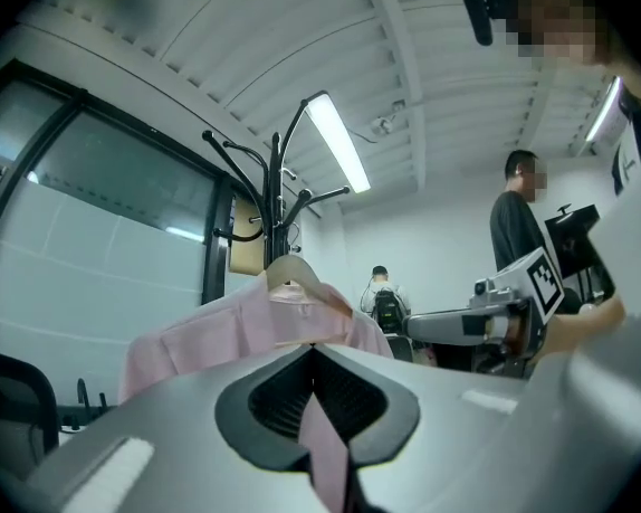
Query: What is the depth separation between the point at [289, 138] and the point at [402, 282], the farther of the two?
Result: about 5.6 feet
Query: what depth is the point at [351, 332] at
Result: about 1.0 feet
Query: Which lies at a shorter distance from the camera: the point at [345, 182] or the point at [249, 227]?
Result: the point at [249, 227]
Query: is the camera less than 3 feet away from the point at [419, 183]
Result: no
Query: Work out how far the point at [402, 282] is from the point at [419, 183].
Result: about 4.8 feet
Query: What's the camera's distance to the point at [449, 217]?
Result: about 6.7 feet
